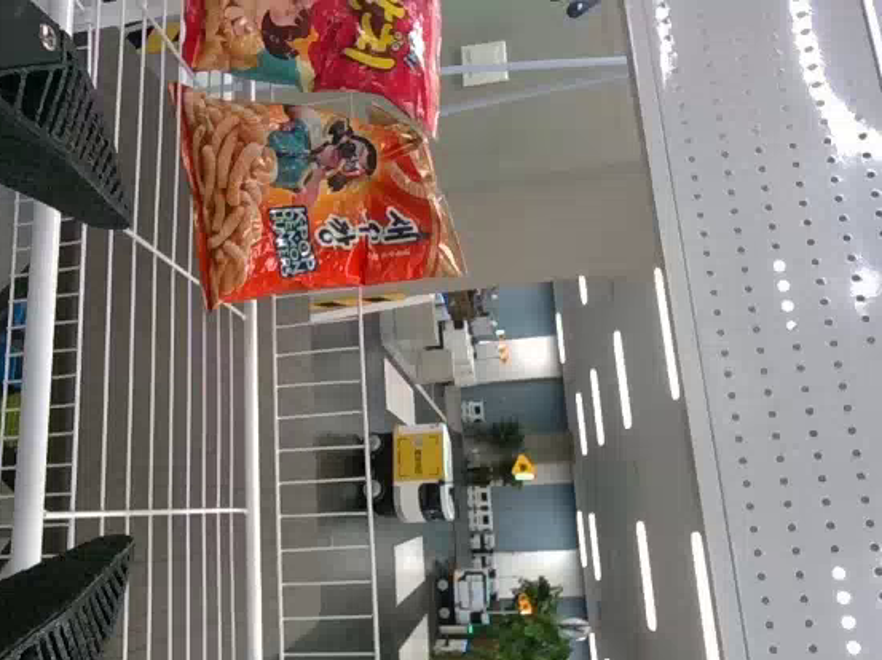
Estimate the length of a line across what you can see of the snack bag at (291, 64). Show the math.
Actual size ~ 21.1 cm
Endpoints: (186, 62), (437, 67)
Apparent size = sqrt((437 - 186)**2 + (67 - 62)**2) = 251 px
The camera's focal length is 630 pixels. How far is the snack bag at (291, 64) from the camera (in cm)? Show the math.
Depth = focal length * actual size / apparent size = 630 * 21.1 / 251 = 53.0 cm
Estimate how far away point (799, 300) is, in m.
0.464
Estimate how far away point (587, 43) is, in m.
1.613
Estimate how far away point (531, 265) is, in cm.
209.6
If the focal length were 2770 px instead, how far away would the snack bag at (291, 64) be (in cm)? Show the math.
Depth = focal length * actual size / apparent size = 2770 * 21.1 / 251 = 232.9 cm
